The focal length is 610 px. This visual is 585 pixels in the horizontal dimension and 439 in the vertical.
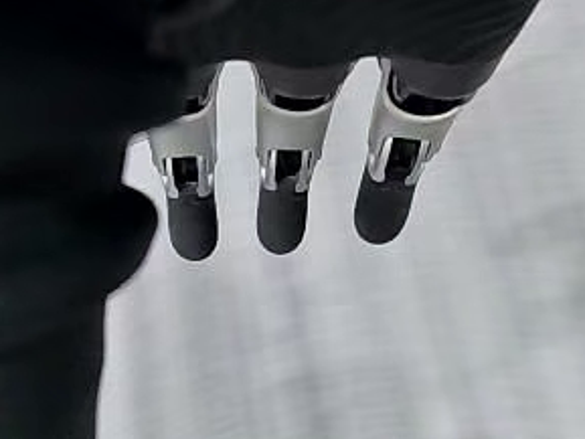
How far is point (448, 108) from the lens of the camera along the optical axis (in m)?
0.135

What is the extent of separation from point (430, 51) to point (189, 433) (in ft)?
1.887

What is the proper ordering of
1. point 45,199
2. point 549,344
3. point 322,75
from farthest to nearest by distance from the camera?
point 549,344
point 322,75
point 45,199

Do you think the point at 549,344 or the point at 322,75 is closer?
the point at 322,75

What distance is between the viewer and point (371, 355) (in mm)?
579

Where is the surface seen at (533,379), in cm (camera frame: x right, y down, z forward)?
(21.0, 14.1, 53.9)

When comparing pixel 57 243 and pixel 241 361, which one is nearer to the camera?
pixel 57 243

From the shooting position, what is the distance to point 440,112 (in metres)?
0.135

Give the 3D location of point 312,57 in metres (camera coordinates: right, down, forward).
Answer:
(0.002, -0.021, 0.083)

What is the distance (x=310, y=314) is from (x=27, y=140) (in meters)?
0.571

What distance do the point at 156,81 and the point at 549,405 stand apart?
0.554 m

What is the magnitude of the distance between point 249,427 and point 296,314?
12.2 centimetres

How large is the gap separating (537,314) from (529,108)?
20.2cm

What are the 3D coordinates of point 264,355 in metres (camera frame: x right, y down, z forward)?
(-0.029, 0.137, 0.605)

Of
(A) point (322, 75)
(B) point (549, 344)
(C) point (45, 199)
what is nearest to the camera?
(C) point (45, 199)

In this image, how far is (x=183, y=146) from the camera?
0.149m

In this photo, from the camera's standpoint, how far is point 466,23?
3.26 inches

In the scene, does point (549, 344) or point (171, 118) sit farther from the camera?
point (549, 344)

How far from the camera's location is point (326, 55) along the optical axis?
8.4 cm

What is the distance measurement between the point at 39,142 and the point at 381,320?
0.560 meters

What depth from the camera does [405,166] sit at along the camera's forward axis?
15.7 cm

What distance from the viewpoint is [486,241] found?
592 mm

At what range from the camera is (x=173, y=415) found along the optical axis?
1.994 ft
